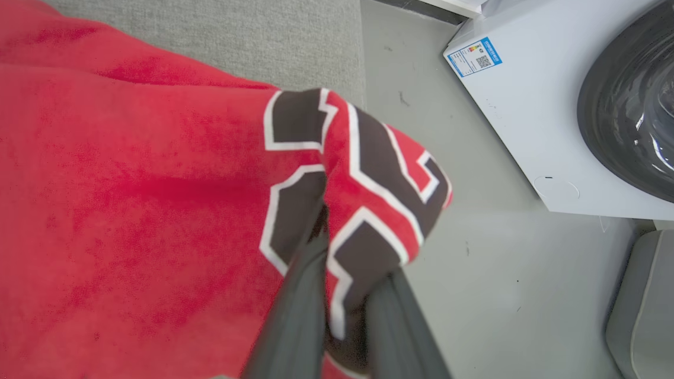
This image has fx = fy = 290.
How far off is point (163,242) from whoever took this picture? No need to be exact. 12 cm
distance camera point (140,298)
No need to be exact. 12 cm
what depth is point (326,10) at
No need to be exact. 18 cm
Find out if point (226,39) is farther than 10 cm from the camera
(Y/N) Y
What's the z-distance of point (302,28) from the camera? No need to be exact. 17 cm
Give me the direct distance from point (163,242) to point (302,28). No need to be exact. 14 cm
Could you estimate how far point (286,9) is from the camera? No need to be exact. 17 cm
